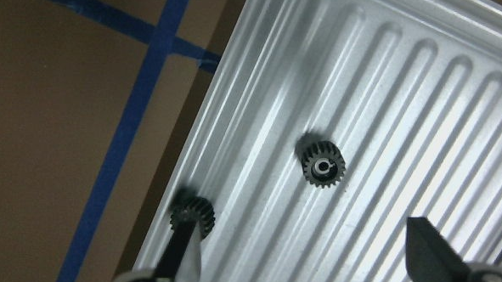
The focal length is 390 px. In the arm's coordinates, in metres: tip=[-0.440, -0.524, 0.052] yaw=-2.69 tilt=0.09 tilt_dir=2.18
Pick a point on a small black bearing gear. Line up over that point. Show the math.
Small black bearing gear: at (324, 164)
Going straight down, the gripper lands at: (293, 183)
Error right in the picture ≈ 0.015 m
Error up in the picture ≈ 0.014 m
Picture right, in the arm's axes = (cos(yaw), sin(yaw)) = (cos(-2.69), sin(-2.69)) = (-0.900, -0.436)
Picture up, in the arm's axes = (-sin(yaw), cos(yaw)) = (0.436, -0.900)
Move = error right × picture right + error up × picture up = 0.015 × (-0.900, -0.436) + 0.014 × (0.436, -0.900) = (-0.007, -0.019) m
New position = tip + move = (-0.440, -0.524) + (-0.007, -0.019) = (-0.447, -0.543) m
Distance to move = √((-0.007)² + (-0.019)²) = 0.02025 m
Already lined up (within 0.02 m)? 0.02025 ≥ 0.02, so no
